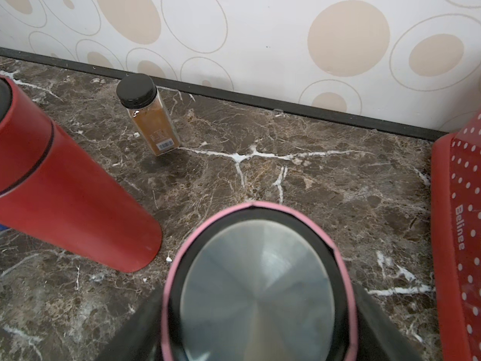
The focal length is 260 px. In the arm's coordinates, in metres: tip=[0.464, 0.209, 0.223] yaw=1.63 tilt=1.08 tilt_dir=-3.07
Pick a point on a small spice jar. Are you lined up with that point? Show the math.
Small spice jar: at (138, 94)
Going straight down, the gripper lands at: (259, 301)
Error right in the picture ≈ -0.144 m
Error up in the picture ≈ 0.207 m
Picture right, in the arm's axes = (cos(yaw), sin(yaw)) = (cos(1.63), sin(1.63)) = (-0.059, 0.998)
Picture up, in the arm's axes = (-sin(yaw), cos(yaw)) = (-0.998, -0.059)
Move = error right × picture right + error up × picture up = -0.144 × (-0.059, 0.998) + 0.207 × (-0.998, -0.059) = (-0.198, -0.156) m
New position = tip + move = (0.464, 0.209) + (-0.198, -0.156) = (0.266, 0.053) m
Length of the move = √((-0.198)² + (-0.156)²) = 0.252 m
Lined up (within 0.02 m)? 0.252 ≥ 0.02, so no
